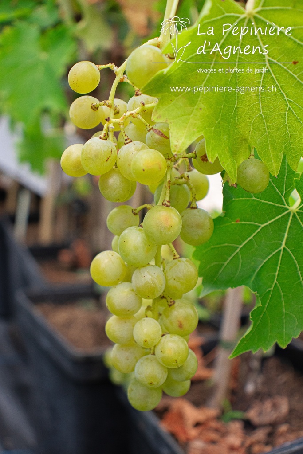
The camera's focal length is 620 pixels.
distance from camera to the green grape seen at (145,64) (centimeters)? around 27.1 centimeters
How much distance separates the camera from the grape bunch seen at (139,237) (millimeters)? around 310 millimeters
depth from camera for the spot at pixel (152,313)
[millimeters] around 343 millimeters
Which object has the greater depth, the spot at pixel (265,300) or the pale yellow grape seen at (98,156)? the spot at pixel (265,300)
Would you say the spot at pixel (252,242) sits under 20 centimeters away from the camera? no
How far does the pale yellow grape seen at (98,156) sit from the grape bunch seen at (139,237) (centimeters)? around 4.6 centimeters
